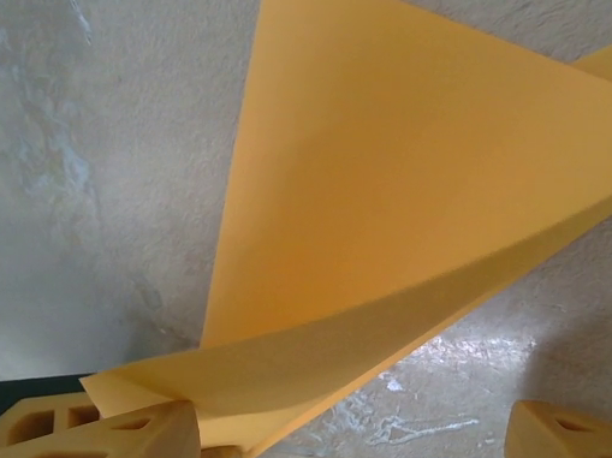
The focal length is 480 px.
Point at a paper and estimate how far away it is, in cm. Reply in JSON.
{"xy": [420, 158], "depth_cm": 8.8}
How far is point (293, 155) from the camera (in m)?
0.101
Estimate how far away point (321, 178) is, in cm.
10.0
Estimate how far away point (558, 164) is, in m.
0.078
